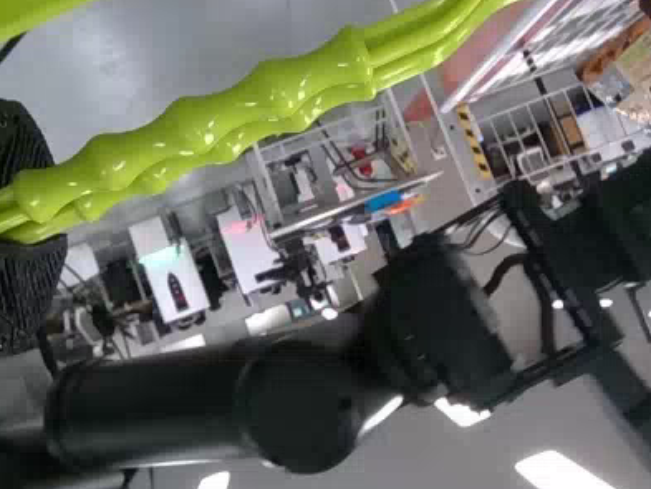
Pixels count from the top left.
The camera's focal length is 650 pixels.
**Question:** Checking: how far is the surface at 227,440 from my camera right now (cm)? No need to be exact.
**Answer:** 37 centimeters

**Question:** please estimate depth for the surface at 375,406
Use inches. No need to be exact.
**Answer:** 14 inches

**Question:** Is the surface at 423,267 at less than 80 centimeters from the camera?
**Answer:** Yes

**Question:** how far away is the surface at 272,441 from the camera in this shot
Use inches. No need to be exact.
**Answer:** 14 inches

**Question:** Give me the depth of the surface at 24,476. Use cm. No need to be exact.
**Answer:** 43 centimeters

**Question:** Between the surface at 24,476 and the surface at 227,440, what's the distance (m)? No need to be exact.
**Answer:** 0.17 meters

